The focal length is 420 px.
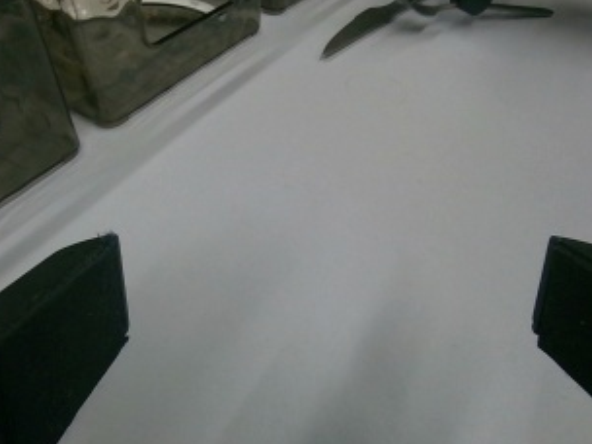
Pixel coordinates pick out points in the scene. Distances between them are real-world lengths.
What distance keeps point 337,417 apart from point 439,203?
0.116 m

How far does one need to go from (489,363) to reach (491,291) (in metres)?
0.033

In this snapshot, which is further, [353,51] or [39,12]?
[353,51]

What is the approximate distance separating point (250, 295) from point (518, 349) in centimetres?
10.4

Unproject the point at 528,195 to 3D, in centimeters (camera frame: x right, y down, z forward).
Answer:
(11.9, -1.3, 21.6)

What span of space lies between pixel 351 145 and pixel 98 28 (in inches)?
5.31

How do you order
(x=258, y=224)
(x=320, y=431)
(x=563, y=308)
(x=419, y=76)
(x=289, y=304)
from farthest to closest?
(x=419, y=76), (x=258, y=224), (x=289, y=304), (x=320, y=431), (x=563, y=308)

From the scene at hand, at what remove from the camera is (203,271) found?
0.558 feet

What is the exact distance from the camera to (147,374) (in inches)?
5.56

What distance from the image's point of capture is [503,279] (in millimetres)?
180

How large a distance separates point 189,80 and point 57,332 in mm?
221

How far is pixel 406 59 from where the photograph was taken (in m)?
0.299

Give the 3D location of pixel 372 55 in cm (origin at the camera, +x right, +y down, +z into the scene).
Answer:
(5.4, -11.8, 29.7)

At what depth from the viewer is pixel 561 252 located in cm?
7.8

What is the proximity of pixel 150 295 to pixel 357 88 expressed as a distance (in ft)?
0.599

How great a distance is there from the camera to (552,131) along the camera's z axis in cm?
25.7

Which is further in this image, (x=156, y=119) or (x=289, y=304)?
(x=156, y=119)

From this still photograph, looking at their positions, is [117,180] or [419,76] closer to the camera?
[117,180]

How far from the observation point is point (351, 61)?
0.951 ft

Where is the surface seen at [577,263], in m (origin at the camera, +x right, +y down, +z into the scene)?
(0.050, 0.007, 0.075)

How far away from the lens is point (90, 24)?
0.599ft

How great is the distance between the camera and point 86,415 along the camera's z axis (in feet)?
0.431

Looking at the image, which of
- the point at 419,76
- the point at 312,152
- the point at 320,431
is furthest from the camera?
the point at 419,76
